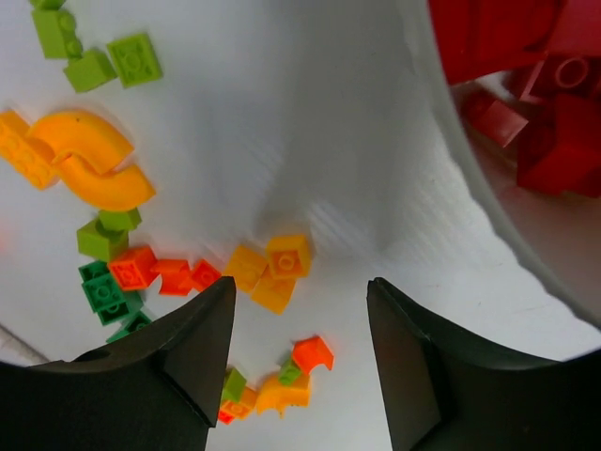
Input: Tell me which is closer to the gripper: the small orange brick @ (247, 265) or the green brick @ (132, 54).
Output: small orange brick
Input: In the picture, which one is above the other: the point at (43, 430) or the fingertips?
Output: the fingertips
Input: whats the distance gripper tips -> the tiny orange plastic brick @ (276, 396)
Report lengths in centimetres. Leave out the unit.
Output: 9.8
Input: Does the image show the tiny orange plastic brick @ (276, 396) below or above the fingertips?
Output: below
